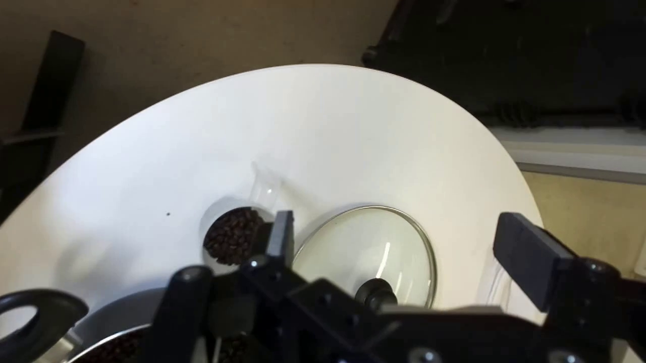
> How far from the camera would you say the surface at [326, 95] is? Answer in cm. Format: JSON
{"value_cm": 47.6}
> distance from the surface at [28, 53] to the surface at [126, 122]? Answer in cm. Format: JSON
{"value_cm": 92.0}
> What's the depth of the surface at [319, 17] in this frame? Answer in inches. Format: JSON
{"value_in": 53.2}
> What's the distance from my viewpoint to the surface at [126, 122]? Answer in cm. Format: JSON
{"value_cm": 38.9}
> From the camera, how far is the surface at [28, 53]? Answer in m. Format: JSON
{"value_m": 1.018}
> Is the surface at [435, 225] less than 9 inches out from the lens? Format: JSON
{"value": false}
